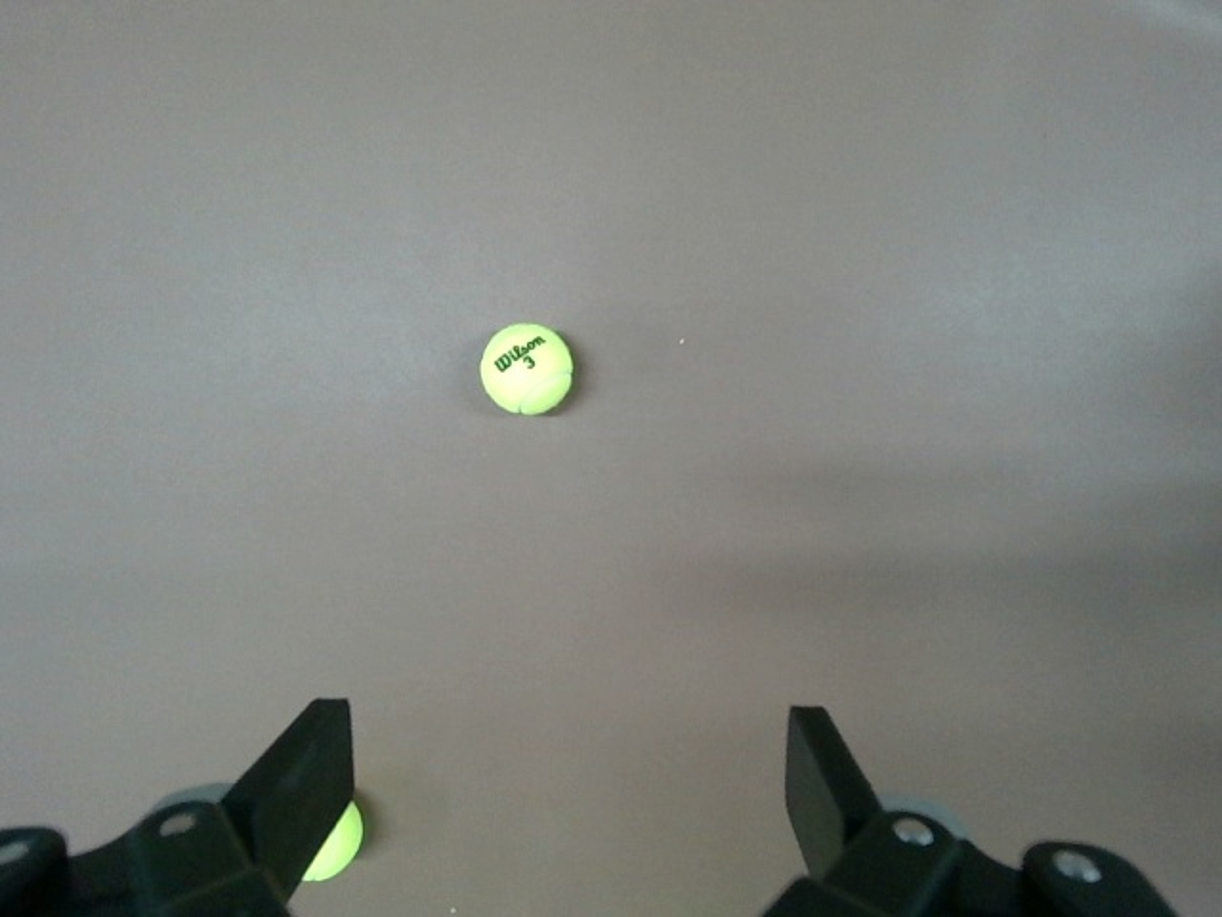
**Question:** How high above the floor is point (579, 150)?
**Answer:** It's 0.0 centimeters up.

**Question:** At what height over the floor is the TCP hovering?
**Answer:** The tips are 44.2 centimeters up.

